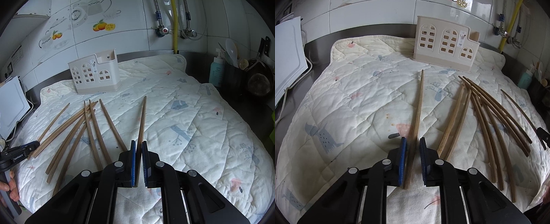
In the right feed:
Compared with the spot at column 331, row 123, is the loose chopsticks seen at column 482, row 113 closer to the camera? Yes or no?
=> no
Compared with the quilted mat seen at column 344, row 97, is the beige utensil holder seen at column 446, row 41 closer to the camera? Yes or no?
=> no
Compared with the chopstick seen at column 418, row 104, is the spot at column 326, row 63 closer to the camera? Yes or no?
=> no
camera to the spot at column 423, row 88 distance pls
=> 0.208 m or so.
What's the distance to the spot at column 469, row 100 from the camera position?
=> Depth: 0.199 m.
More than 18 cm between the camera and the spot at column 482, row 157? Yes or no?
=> no
